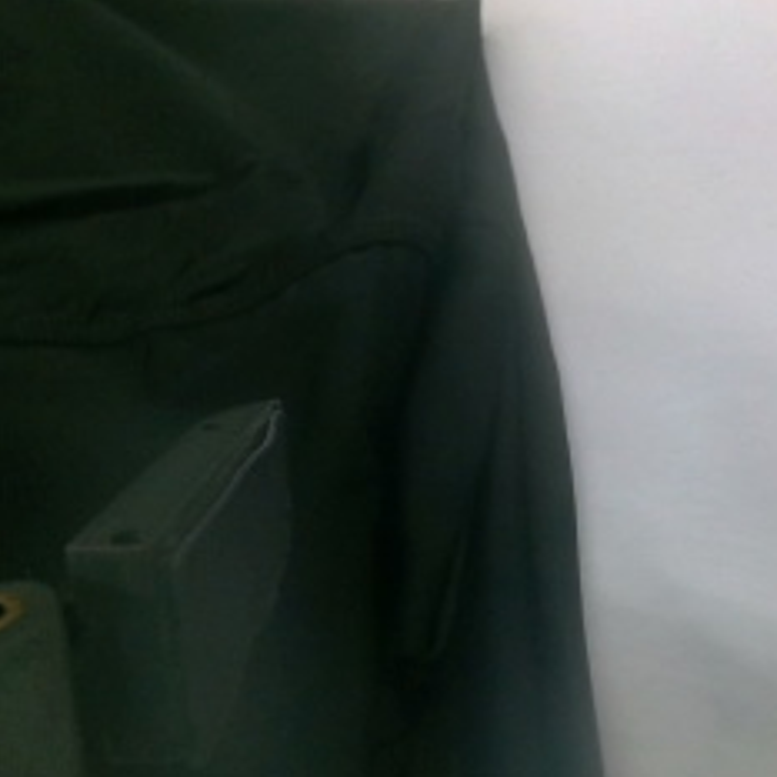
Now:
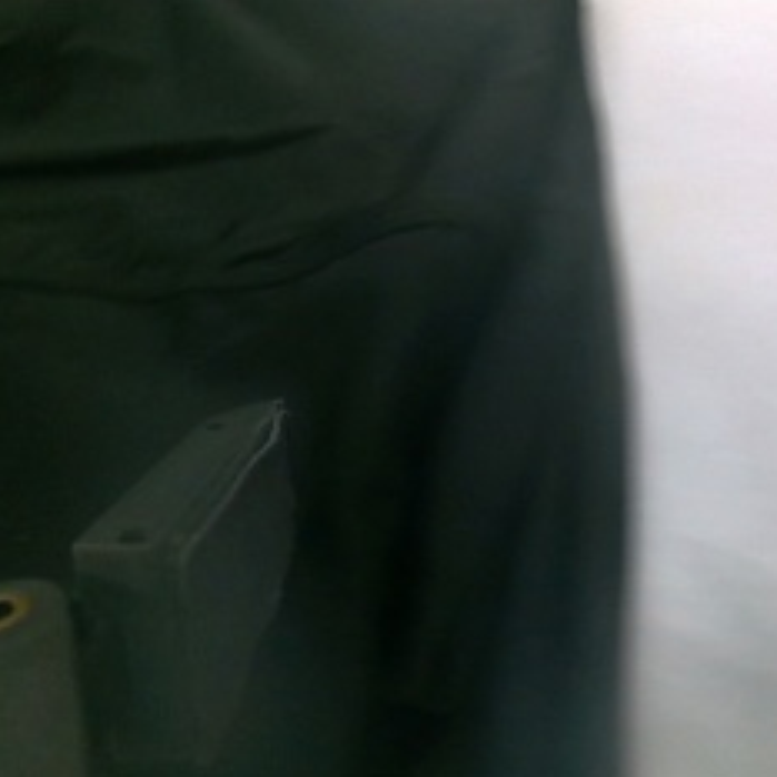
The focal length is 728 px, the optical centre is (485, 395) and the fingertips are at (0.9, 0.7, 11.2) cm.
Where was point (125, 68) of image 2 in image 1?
[39, 106]
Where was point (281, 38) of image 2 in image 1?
[196, 65]
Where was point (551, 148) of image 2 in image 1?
[472, 165]
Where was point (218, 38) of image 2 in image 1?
[138, 65]
